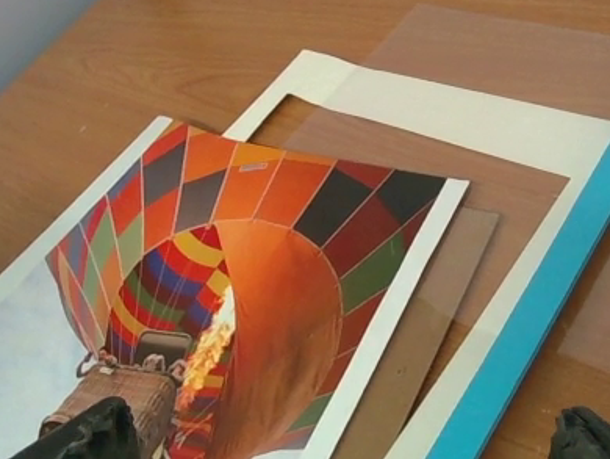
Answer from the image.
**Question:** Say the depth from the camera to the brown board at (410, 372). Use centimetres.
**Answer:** Approximately 33.1 cm.

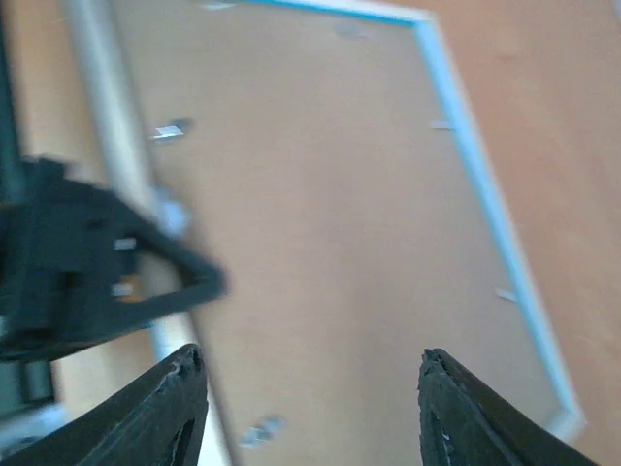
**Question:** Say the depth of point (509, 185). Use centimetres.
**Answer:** Approximately 40.9 cm.

